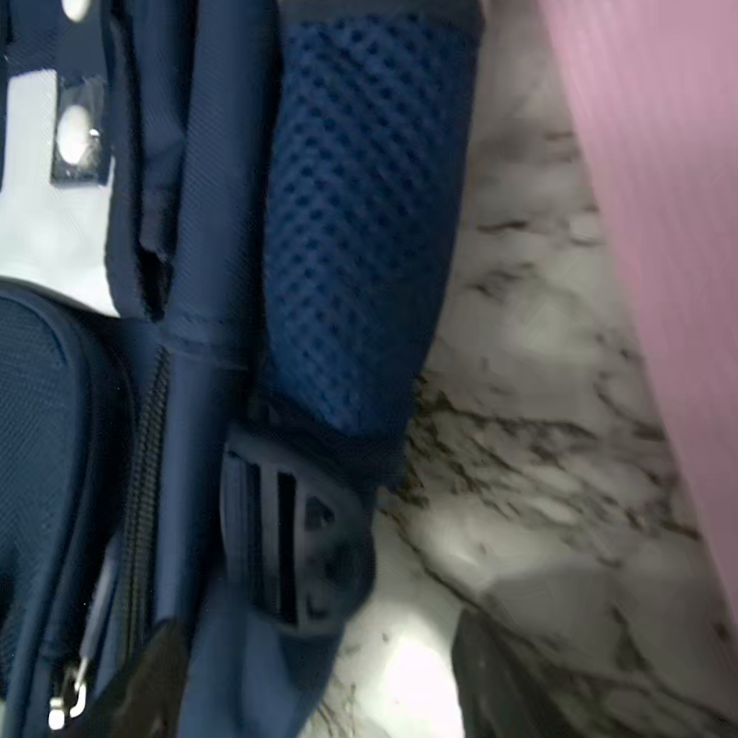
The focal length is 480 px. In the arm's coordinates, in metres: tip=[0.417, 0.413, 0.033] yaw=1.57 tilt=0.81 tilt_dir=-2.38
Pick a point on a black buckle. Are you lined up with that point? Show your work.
Black buckle: pixel (298, 544)
Going straight down, the gripper lands at: (377, 626)
Error right in the image ≈ 0.004 m
Error up in the image ≈ 0.023 m
Image right, in the arm's axes = (cos(yaw), sin(yaw)) = (cos(1.57), sin(1.57)) = (0.001, 1.000)
Image up, in the arm's axes = (-sin(yaw), cos(yaw)) = (-1.000, 0.001)
Move = error right × image right + error up × image up = 0.004 × (0.001, 1.000) + 0.023 × (-1.000, 0.001) = (-0.023, 0.004) m
Target = tip + move = (0.417, 0.413) + (-0.023, 0.004) = (0.394, 0.417) m
Distance to move = √((-0.023)² + 0.004²) = 0.023 m
Lined up (within 0.02 m)? 0.023 ≥ 0.02, so no
